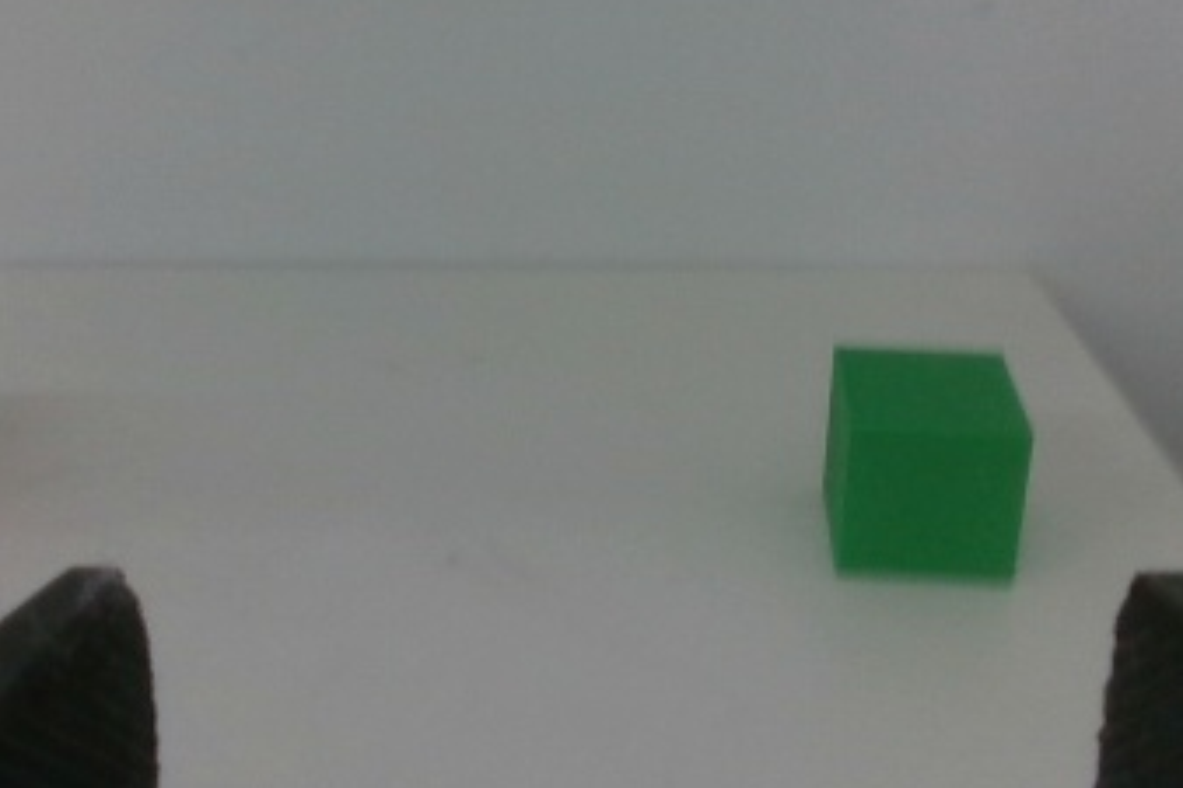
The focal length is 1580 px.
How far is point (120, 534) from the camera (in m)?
0.473
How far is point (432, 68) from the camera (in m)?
0.627
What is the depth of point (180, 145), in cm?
63.9
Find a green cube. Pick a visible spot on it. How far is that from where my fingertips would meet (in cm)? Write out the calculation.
Where the fingertips would meet: at (627, 691), depth ~ 11.9 cm
Green cube: at (929, 436), depth ~ 42.9 cm
Forward = object depth - fingertip depth = 42.9 - 11.9 = 31.0 cm
Right of the fingertips ~ 10.1 cm
Down from the fingertips ~ 1.5 cm
Total distance = sqrt(forward**2 + right**2 + down**2) = sqrt(31.0**2 + 10.1**2 + 1.5**2) = 32.6 cm
